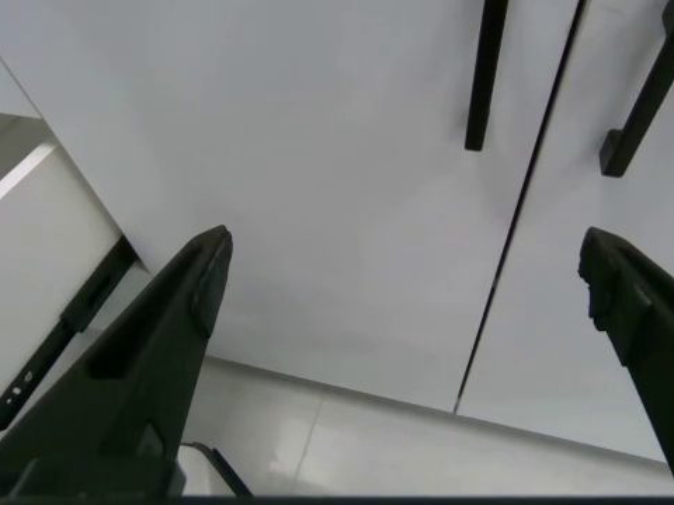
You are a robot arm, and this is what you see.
pixel (223, 354) distance from lens (centimeters):
70.7
pixel (166, 312) depth (centimeters):
9.7
viewer distance to pixel (54, 432) (centimeters):
7.1
